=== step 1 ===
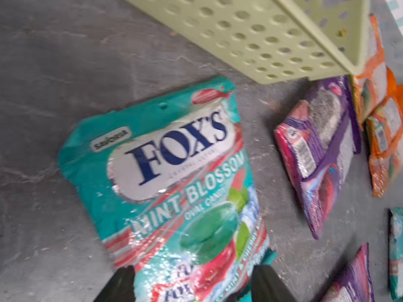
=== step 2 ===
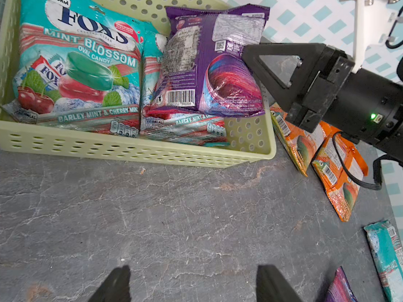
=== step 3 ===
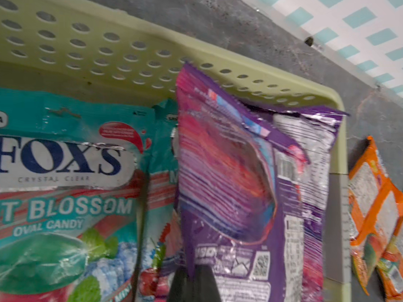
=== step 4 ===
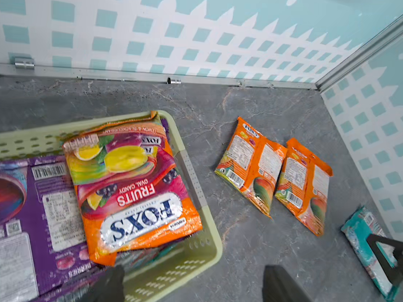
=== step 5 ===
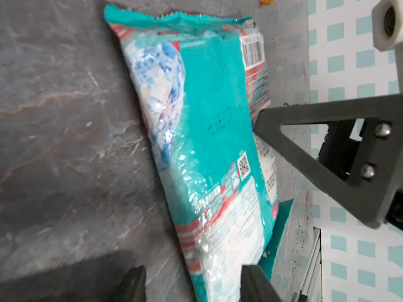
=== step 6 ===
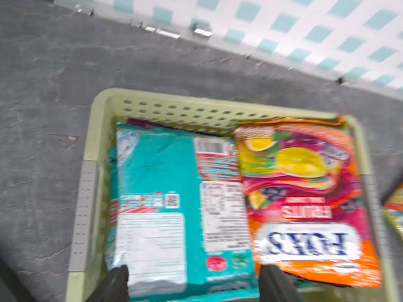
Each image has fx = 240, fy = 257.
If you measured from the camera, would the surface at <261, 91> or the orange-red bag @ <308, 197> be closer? The orange-red bag @ <308, 197>.
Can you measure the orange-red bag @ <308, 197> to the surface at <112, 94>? 0.211 metres.
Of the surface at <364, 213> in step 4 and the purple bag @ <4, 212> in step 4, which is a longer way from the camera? The surface at <364, 213> in step 4.
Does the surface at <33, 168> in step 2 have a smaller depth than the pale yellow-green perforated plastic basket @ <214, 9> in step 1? No.
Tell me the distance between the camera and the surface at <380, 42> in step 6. 0.393 metres.
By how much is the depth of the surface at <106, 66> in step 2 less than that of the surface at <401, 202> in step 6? 0.109 metres.
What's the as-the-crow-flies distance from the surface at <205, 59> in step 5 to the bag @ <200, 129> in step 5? 0.031 metres.
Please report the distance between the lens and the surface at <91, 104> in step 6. 0.294 metres.
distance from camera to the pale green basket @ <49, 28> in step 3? 0.114 metres.
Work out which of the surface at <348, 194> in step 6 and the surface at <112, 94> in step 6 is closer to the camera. The surface at <112, 94> in step 6.
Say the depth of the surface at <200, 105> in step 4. 0.518 metres.
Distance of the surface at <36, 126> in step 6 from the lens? 0.270 metres.
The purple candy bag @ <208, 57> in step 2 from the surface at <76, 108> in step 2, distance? 0.147 metres.
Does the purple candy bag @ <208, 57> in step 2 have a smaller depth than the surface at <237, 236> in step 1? No.
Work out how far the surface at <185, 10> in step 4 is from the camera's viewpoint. 0.409 metres.
